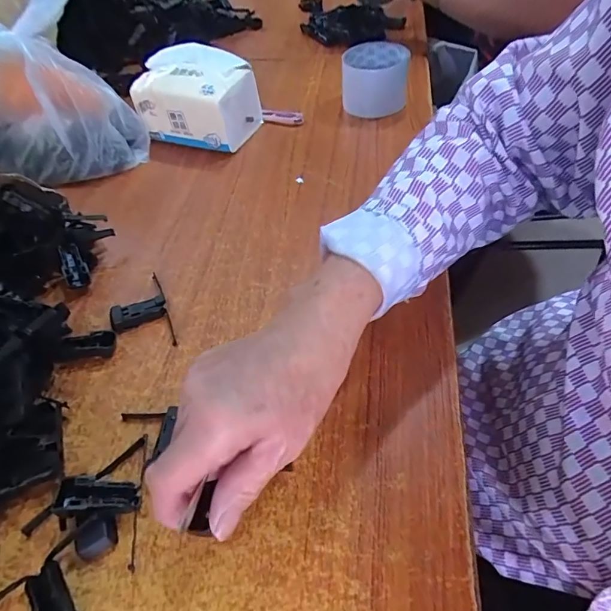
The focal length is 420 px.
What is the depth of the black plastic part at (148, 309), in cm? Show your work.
Opposite edges: (153, 273), (175, 346)
Actual size ≈ 6.8 cm
Size in the image = √((175 - 153)² + (346 - 273)²) = 76 px
Distance = focal length × actual size / size in the image = 420 × 6.8 / 76 = 37.6 cm
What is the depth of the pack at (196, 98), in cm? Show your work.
Opposite edges: (130, 97), (259, 97)
Actual size ≈ 16.7 cm
Size in the image = 259 - 130 = 129 px
Distance = focal length × actual size / size in the image = 420 × 16.7 / 129 = 54.4 cm
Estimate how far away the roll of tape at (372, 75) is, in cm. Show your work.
Opposite edges: (375, 41), (375, 119)
Actual size ≈ 10.4 cm
Size in the image = 119 - 41 = 78 px
Distance = focal length × actual size / size in the image = 420 × 10.4 / 78 = 56.0 cm
